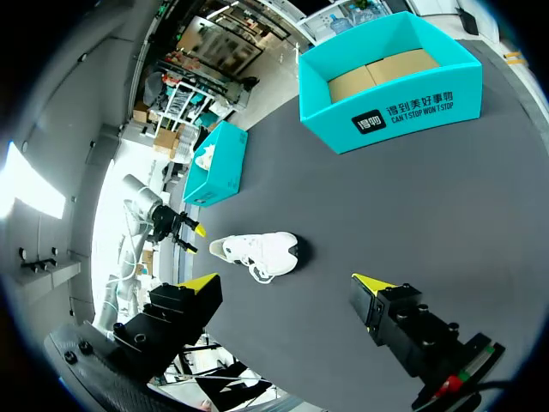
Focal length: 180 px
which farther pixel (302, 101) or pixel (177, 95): pixel (177, 95)
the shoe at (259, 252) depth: 40.6 cm
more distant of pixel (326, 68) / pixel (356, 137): pixel (326, 68)
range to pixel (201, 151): 87.0 cm
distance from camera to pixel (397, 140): 29.9 cm
